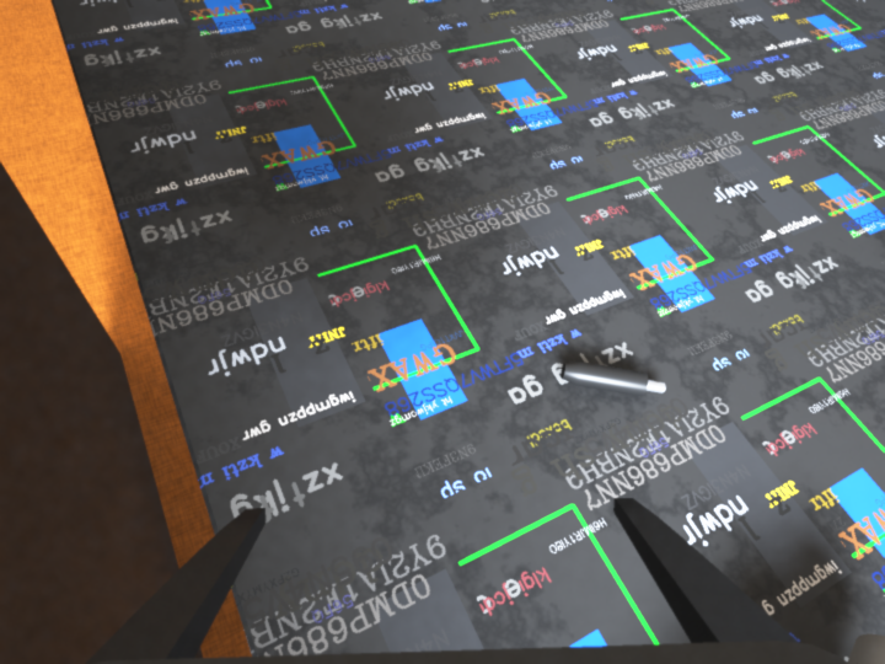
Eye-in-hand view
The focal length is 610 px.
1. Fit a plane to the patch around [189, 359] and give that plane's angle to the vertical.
90°
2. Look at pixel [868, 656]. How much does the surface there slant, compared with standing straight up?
19°
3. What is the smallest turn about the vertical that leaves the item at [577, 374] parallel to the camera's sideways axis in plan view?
7°
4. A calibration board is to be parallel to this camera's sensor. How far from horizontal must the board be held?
34°
